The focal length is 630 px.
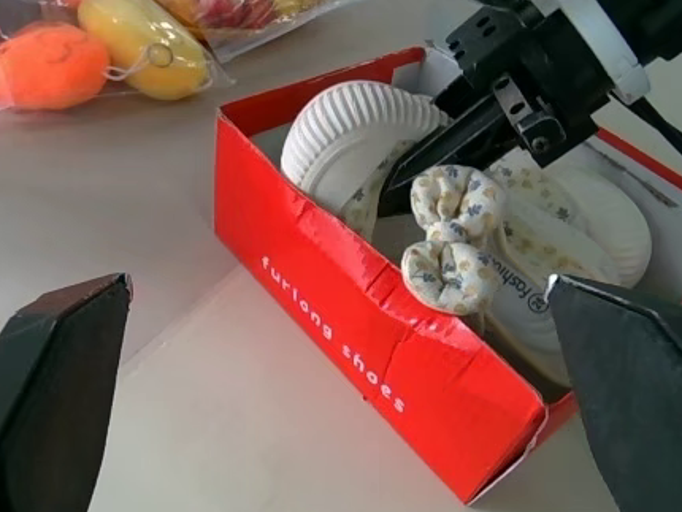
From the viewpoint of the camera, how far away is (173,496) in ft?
0.774

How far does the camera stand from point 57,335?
72 mm

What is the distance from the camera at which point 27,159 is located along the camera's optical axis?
349 mm

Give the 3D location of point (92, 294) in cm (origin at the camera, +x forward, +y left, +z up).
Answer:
(8.5, 3.5, -0.5)

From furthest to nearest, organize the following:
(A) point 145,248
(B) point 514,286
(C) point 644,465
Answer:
(A) point 145,248 → (B) point 514,286 → (C) point 644,465

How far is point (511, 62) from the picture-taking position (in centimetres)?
23.8

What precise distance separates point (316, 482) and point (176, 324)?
9.8cm

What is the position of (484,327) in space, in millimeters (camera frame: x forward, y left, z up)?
(251, -56, -28)

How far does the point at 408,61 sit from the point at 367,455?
208mm

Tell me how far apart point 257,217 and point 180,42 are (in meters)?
0.156

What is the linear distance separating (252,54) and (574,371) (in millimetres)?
413

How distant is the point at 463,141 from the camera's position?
258 millimetres

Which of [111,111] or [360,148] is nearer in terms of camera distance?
[360,148]

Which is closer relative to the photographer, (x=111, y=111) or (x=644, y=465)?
(x=644, y=465)

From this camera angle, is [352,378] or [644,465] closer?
[644,465]

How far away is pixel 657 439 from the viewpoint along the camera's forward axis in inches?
2.97

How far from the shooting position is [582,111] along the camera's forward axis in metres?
0.237

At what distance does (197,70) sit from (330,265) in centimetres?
19.1

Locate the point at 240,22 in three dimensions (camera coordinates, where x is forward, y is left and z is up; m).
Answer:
(0.432, 0.070, 0.162)

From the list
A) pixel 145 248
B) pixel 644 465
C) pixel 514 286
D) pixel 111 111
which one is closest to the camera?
pixel 644 465

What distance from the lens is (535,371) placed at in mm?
247

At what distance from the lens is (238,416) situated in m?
0.264

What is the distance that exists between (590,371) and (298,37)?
0.453 m
